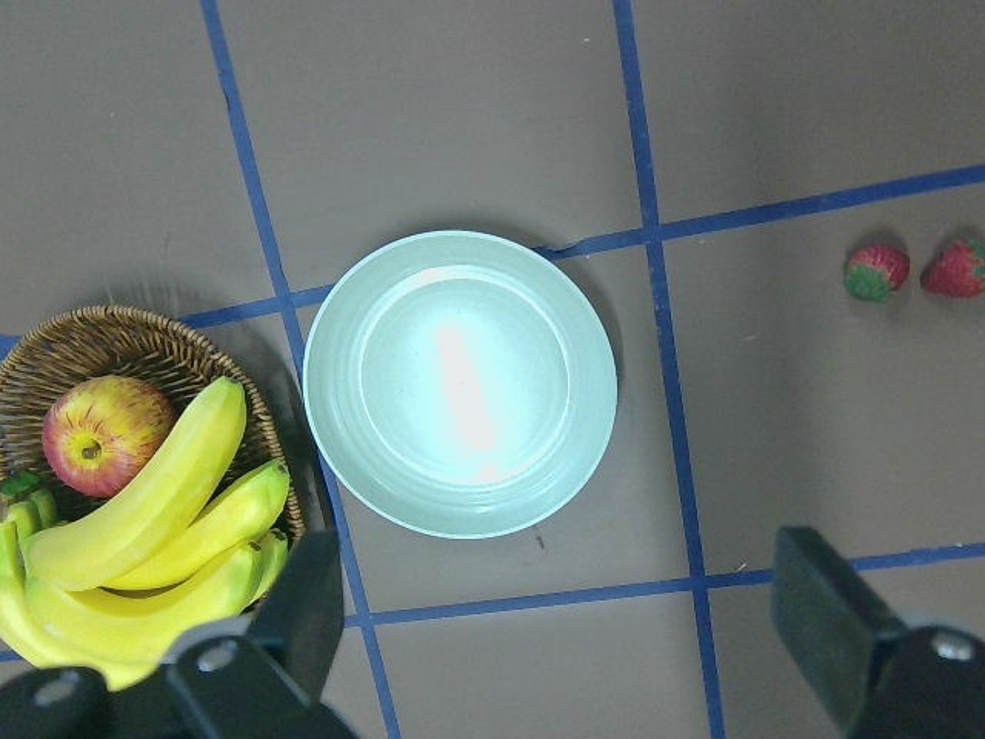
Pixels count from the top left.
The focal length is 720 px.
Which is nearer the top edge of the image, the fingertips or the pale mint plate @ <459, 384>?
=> The pale mint plate @ <459, 384>.
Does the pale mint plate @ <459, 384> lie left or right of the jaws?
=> left
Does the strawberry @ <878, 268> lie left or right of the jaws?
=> right
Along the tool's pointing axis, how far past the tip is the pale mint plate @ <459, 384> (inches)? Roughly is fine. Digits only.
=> 12
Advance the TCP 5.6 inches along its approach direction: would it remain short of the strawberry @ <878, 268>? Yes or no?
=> Yes.
